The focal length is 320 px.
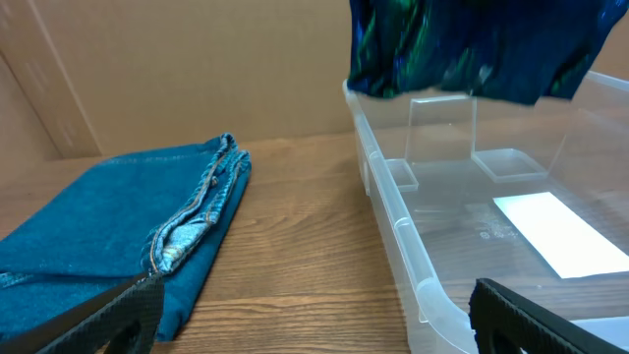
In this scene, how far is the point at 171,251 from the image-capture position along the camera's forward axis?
0.279m

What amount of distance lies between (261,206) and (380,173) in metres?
0.253

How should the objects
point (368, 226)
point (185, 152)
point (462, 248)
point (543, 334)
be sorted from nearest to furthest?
point (543, 334) < point (462, 248) < point (368, 226) < point (185, 152)

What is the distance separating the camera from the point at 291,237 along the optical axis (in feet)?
1.210

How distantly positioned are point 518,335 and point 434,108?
0.415 m

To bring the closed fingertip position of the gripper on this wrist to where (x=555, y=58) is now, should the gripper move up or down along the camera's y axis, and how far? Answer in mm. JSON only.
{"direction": "up", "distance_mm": 123}

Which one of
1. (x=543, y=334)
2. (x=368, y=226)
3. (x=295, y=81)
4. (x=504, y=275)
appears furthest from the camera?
(x=295, y=81)

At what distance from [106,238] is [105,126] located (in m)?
0.369

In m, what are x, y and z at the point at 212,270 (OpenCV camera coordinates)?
(-0.109, 0.098, 0.337)

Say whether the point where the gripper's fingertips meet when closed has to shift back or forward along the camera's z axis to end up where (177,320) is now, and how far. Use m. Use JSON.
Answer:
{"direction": "forward", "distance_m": 0.168}

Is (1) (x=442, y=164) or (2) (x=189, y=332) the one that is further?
(1) (x=442, y=164)

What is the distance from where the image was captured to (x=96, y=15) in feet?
1.723

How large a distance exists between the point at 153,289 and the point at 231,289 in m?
0.236

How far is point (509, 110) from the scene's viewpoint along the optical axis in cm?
45.4

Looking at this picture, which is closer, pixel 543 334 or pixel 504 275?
pixel 543 334

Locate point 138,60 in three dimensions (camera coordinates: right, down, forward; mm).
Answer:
(-314, -208, 560)

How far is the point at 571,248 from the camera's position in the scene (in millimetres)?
307

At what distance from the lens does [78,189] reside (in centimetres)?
44.3

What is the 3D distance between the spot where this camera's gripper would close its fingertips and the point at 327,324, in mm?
195

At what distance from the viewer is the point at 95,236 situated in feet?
1.166

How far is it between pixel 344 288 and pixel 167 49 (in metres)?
0.502

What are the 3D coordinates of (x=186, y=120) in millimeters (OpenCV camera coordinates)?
(-249, -111, 615)

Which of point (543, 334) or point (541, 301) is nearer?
point (543, 334)

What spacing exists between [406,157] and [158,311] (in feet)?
1.421

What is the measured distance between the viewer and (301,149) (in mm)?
571

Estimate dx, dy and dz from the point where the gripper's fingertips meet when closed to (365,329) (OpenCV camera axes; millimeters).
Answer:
(42, 91, 165)

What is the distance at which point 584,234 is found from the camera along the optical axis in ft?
1.051
